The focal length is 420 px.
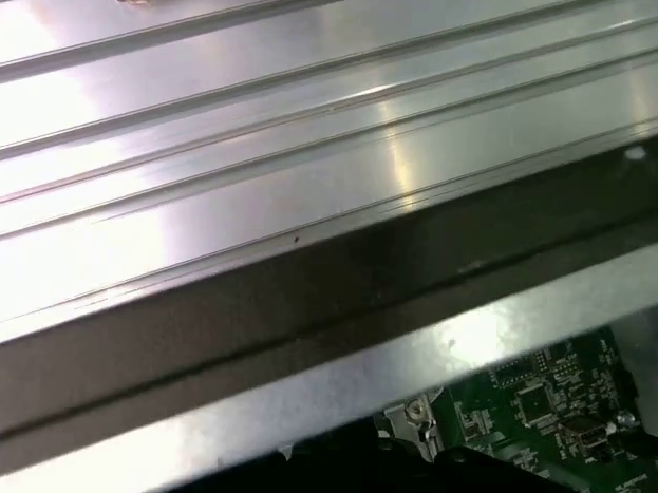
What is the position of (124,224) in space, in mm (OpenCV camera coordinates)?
(-100, -11, 203)

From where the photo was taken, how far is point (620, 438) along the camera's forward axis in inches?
8.08

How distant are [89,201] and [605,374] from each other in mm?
269

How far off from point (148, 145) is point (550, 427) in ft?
0.792

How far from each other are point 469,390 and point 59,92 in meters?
0.246

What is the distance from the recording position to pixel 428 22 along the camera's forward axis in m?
0.228

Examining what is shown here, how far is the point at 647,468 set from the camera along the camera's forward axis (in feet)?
0.677

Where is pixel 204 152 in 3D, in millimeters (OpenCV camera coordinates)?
(-63, -47, 210)

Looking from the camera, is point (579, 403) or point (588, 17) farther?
point (588, 17)

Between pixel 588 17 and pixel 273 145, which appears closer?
pixel 273 145

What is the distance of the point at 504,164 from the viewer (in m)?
0.224

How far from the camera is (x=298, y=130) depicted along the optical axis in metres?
0.216

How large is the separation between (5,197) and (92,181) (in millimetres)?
39

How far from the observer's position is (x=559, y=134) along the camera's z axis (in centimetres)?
22.9

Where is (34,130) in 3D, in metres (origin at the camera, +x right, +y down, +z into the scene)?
(-0.142, -0.056, 0.199)

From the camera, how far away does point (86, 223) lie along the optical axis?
200 millimetres

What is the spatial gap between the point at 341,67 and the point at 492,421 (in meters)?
0.194

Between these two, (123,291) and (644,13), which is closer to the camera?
(123,291)

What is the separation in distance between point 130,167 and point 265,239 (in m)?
0.076

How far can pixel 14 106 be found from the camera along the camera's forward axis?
0.651 feet

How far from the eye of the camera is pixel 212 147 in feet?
0.692
